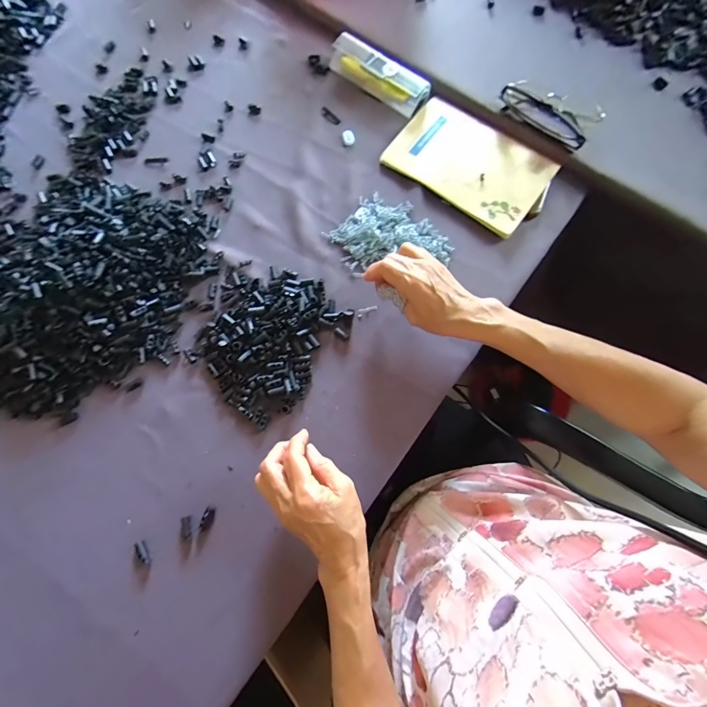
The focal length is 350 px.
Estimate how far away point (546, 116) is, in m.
0.458
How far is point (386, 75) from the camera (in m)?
0.489
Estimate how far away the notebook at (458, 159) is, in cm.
47.3
